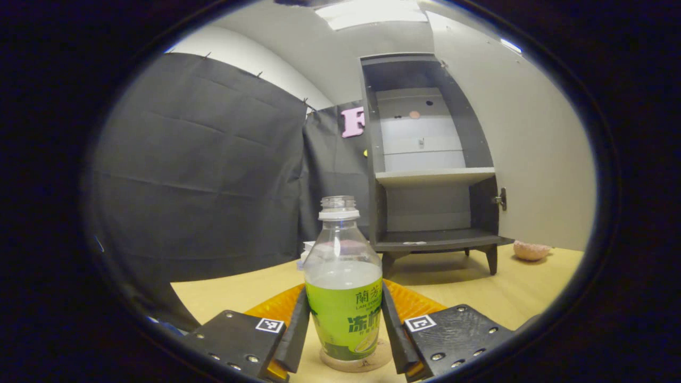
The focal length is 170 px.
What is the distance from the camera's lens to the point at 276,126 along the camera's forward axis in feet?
3.86

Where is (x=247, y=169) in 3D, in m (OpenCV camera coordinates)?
(-0.579, -0.166, 0.947)

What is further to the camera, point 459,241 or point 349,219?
point 459,241

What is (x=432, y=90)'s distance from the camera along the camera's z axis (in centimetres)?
69.6

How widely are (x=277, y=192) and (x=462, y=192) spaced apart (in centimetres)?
109.4

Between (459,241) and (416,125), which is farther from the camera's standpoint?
(416,125)

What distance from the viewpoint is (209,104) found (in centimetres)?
68.3

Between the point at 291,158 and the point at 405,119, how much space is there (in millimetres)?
898

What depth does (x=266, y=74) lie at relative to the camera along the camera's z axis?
145.9 centimetres

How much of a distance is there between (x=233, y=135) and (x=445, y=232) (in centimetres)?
126.1

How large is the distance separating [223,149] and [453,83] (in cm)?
124.1

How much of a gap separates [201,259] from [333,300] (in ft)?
3.12

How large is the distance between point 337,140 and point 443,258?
118.6 cm

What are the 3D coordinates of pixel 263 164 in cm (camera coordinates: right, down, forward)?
(-51.5, -21.9, 105.0)

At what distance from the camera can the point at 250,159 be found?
96.8 cm

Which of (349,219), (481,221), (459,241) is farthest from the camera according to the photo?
(481,221)

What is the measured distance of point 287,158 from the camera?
4.066 ft

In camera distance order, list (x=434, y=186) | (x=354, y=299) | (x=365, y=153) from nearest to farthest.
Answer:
1. (x=354, y=299)
2. (x=434, y=186)
3. (x=365, y=153)

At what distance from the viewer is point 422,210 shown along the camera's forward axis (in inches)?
26.12

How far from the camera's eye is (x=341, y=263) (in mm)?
107

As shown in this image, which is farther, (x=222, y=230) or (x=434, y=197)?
(x=222, y=230)

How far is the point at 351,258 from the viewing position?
0.11 meters

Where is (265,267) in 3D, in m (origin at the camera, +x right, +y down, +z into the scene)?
(-0.480, 0.550, 0.936)
